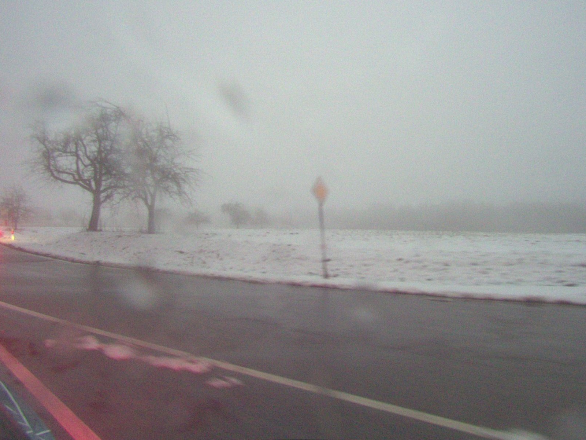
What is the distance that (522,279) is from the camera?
965cm

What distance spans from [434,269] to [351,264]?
263cm

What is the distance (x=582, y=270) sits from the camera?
946 cm

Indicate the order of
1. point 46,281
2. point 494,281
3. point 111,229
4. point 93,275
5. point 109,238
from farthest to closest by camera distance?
point 111,229
point 109,238
point 93,275
point 46,281
point 494,281

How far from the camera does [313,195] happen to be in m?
9.85

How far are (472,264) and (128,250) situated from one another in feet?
54.5

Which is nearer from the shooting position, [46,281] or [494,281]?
[494,281]

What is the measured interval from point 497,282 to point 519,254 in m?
1.52

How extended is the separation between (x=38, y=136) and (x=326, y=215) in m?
27.0

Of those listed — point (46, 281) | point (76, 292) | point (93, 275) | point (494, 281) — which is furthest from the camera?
point (93, 275)

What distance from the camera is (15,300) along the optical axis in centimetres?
769

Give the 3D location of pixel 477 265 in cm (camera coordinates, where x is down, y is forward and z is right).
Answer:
(129, 1049, 536)

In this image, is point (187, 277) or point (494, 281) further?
point (187, 277)

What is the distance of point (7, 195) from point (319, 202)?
6943 centimetres

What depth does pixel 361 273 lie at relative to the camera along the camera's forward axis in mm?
11559

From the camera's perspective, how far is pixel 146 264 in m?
15.9

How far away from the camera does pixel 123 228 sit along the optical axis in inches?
1073

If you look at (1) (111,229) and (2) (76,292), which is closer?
(2) (76,292)

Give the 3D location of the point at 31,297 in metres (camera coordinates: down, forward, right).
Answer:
(1.62, 8.04, -5.63)

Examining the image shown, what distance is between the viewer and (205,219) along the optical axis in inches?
614

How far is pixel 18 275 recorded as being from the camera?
1156 cm

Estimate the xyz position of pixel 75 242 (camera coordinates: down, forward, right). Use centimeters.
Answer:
(153, 2563, -1495)

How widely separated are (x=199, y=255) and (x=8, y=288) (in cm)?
747
